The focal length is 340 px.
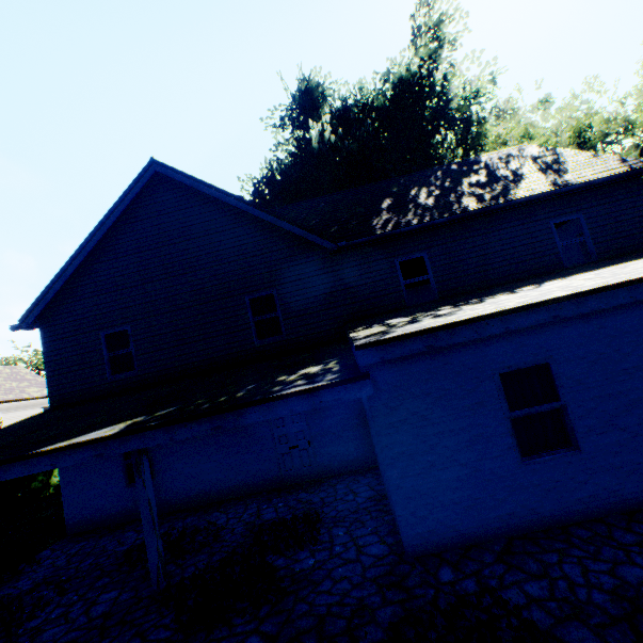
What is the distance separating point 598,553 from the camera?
446 cm

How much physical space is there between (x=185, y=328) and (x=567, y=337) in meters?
10.2

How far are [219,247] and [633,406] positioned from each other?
36.3 ft

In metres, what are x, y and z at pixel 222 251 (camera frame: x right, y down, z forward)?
(-3.31, -2.35, 11.48)

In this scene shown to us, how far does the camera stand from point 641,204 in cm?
1065

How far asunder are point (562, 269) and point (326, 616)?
432 inches

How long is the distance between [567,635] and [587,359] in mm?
3762

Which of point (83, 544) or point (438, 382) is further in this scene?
point (83, 544)

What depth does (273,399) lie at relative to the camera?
5.70 meters

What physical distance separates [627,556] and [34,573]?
12.1 m

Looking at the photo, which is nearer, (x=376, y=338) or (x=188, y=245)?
(x=376, y=338)

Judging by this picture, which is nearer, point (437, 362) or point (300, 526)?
point (437, 362)

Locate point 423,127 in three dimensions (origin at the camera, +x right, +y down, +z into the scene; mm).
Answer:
(6520, -12319, 21778)

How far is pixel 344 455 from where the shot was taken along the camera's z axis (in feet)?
34.1

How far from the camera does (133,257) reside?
1168cm

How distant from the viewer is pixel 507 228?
10868 mm

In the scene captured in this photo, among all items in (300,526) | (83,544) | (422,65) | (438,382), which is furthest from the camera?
(422,65)

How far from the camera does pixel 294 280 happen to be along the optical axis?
11172mm

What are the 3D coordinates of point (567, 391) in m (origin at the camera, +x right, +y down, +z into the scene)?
(3.98, 1.14, 5.46)

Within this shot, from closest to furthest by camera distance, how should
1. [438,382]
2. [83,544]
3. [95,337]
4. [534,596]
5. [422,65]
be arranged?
1. [534,596]
2. [438,382]
3. [83,544]
4. [95,337]
5. [422,65]

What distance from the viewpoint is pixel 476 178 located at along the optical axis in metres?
13.5

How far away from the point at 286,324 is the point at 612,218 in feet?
35.4

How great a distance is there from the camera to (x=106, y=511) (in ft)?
35.2
